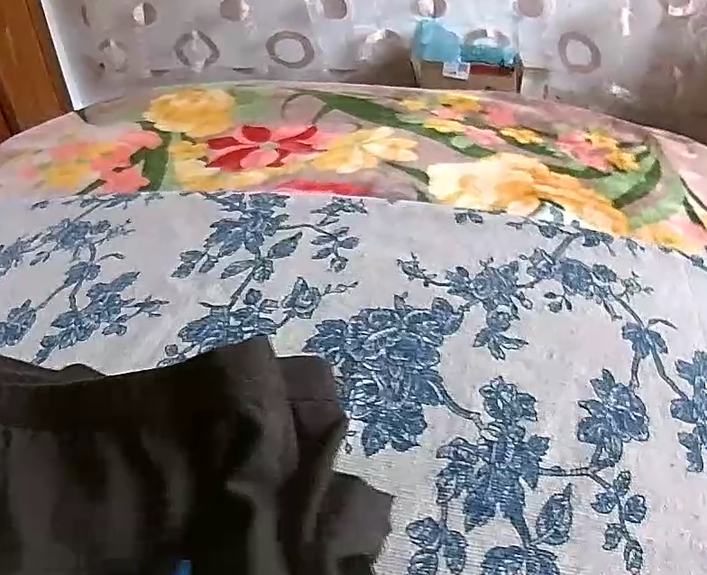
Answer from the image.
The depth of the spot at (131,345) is 0.210 m.
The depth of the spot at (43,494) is 0.132 m.
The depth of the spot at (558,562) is 0.136 m.
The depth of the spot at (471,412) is 0.178 m.
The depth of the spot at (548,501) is 0.152 m.
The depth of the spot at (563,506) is 0.150 m.
